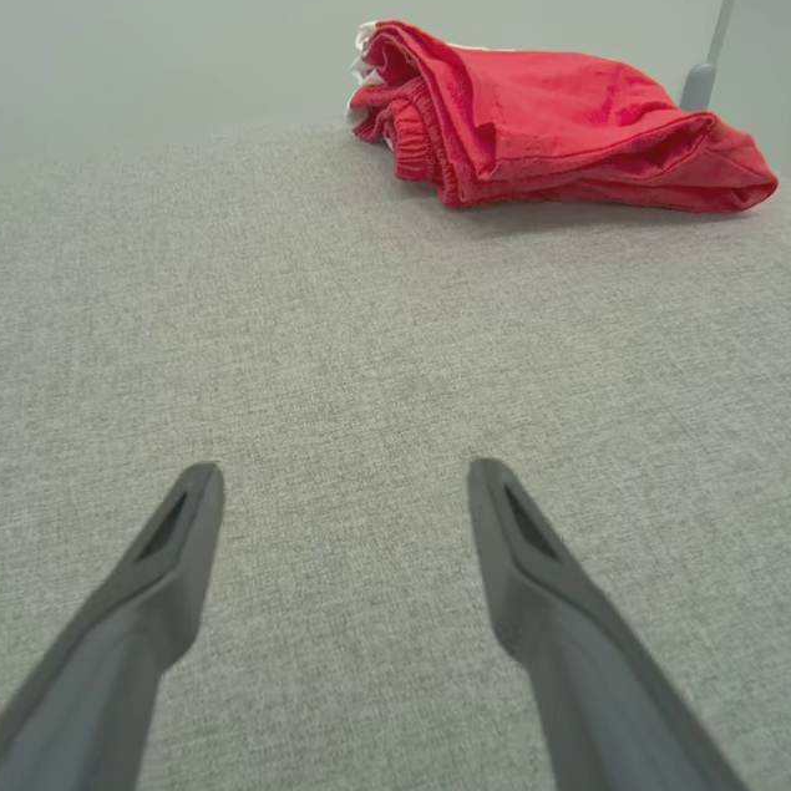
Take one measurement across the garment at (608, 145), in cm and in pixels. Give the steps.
Actual span ≈ 19.6 cm
Edges: (352, 100), (773, 175)
Apparent span = √((773 − 352)² + (175 − 100)²) = 428 px
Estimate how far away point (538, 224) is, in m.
0.26
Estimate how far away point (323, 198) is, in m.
0.29
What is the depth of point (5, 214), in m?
0.31
